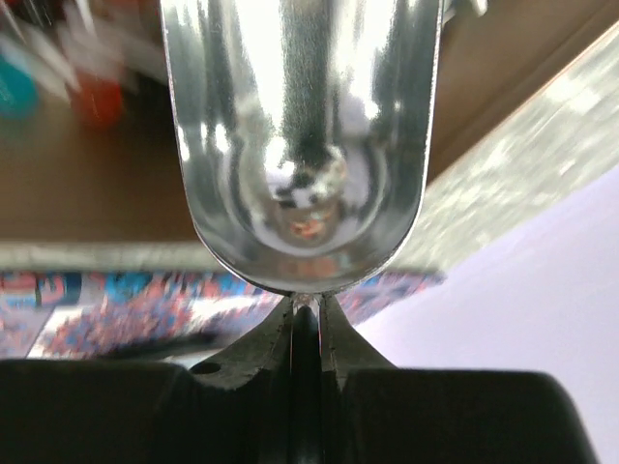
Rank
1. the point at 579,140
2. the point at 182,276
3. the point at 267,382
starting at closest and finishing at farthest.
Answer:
the point at 267,382 → the point at 182,276 → the point at 579,140

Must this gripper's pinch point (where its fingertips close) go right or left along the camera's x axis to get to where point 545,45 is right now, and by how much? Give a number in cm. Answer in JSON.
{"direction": "right", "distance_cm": 6.5}

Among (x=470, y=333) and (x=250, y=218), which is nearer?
(x=250, y=218)

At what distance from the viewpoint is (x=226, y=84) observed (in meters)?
0.092

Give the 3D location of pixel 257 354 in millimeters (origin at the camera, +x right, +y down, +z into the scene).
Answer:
(-11, 22, 68)

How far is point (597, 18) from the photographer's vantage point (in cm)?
8.9

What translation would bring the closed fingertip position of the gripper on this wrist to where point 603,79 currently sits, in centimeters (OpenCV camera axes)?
(16.7, -10.4, 6.4)

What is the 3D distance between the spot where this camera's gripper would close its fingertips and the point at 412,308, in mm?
444

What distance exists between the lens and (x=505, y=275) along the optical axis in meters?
0.464

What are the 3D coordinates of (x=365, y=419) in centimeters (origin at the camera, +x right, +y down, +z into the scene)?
(0.4, 1.5, 3.0)

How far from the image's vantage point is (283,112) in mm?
96

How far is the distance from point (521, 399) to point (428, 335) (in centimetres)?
54.0

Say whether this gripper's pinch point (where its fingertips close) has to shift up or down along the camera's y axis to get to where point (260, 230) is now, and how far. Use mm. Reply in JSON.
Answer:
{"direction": "up", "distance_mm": 18}

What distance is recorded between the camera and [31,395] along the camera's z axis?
0.103 feet

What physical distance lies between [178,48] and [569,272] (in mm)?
457

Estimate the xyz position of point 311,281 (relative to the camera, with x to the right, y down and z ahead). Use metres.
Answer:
(-0.001, 0.014, 0.107)

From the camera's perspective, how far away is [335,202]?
0.339 feet

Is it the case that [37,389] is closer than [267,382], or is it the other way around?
[37,389]

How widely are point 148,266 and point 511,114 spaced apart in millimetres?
207

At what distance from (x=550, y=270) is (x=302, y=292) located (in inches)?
16.46

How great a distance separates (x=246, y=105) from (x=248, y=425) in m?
0.071

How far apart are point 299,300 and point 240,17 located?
7.2 centimetres

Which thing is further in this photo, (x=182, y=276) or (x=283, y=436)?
(x=182, y=276)

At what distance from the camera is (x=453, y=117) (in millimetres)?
121

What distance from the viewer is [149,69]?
0.401 feet

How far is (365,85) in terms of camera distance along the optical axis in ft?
0.310

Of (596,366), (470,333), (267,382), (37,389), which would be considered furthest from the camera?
(470,333)
